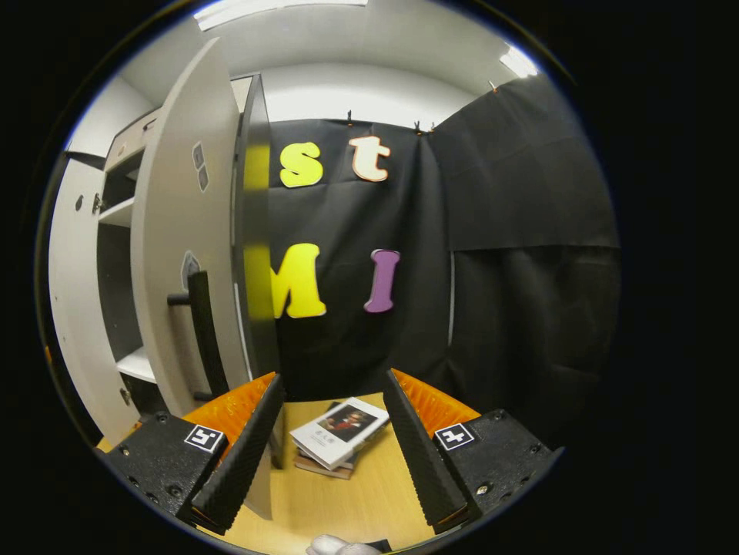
Figure out the depth difference between the spot at pixel (315, 413) and the closer spot at pixel (445, 421)
In meters, please. No need to be exact.
0.56
What distance is the spot at pixel (446, 419) from the camera at? In meters, please. No need to be exact.
0.08
Order the spot at pixel (459, 281) and the spot at pixel (328, 465) by distance to the camera: which is closest?
spot at pixel (328, 465)
From where this photo was taken, how far away is the spot at pixel (381, 237)? In meters, please. No need to be exact.
0.94
Is the spot at pixel (442, 156) more than 0.39 metres from where the picture was taken? Reply YES or NO.
YES
